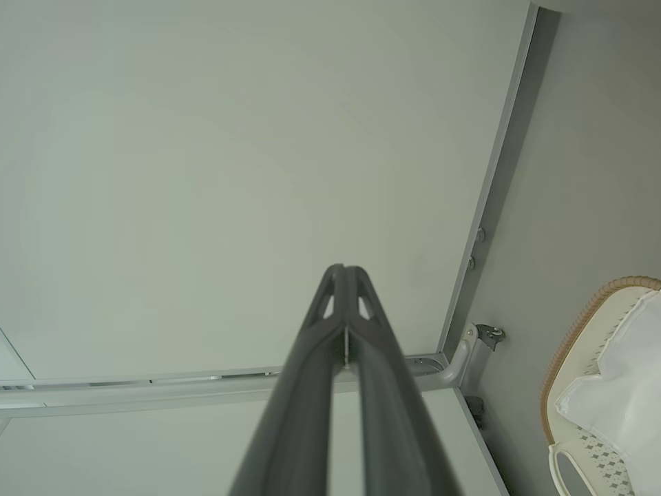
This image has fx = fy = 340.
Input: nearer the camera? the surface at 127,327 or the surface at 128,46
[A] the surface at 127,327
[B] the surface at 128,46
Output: B
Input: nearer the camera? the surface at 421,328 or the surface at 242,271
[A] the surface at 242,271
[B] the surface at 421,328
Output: A
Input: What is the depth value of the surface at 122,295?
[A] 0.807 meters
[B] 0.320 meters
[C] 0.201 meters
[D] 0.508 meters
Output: A
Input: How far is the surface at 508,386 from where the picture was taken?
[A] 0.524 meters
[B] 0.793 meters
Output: B
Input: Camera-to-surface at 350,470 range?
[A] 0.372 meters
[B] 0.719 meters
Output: B
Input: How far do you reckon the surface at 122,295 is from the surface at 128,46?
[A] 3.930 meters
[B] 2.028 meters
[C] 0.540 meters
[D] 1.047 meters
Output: C
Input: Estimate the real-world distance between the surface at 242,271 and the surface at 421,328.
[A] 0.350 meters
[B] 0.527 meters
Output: B
